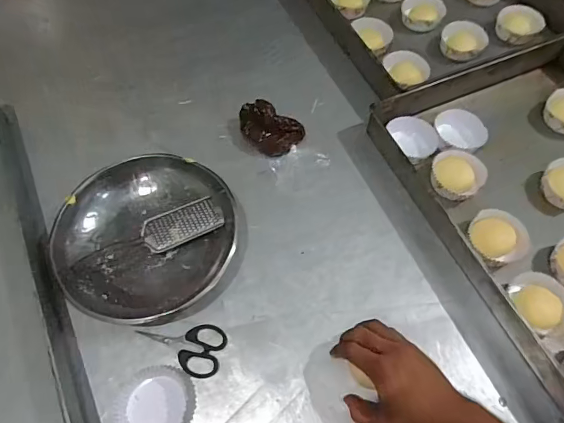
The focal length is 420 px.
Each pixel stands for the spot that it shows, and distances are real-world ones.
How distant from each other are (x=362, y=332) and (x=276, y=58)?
50.0 cm

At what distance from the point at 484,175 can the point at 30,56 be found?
30.90 inches

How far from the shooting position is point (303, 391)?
50.9 cm

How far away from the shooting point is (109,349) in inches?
20.56

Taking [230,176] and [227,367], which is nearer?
[227,367]

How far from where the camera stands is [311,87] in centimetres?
72.4

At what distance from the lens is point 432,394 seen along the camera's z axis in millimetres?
418

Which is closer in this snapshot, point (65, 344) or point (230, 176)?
point (65, 344)

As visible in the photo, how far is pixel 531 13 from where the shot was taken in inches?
29.16

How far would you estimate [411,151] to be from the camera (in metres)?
0.67

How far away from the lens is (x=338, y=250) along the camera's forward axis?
0.60 meters

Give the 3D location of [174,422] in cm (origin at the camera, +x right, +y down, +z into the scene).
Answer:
(-12.7, 24.8, 49.4)

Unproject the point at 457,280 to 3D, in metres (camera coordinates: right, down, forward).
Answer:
(0.241, 0.095, 0.578)

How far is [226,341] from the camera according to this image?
0.53 metres

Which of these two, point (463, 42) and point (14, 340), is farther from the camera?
point (463, 42)

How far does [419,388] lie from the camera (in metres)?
0.42

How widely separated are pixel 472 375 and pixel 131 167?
537mm

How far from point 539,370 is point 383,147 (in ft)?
1.18

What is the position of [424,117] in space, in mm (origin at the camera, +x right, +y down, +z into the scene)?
(229, -151, 674)

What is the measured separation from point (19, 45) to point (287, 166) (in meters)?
0.53

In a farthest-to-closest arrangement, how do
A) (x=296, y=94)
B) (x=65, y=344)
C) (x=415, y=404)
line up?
(x=296, y=94) → (x=65, y=344) → (x=415, y=404)

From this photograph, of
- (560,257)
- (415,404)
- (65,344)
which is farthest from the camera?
(560,257)

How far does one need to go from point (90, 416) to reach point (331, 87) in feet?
1.97
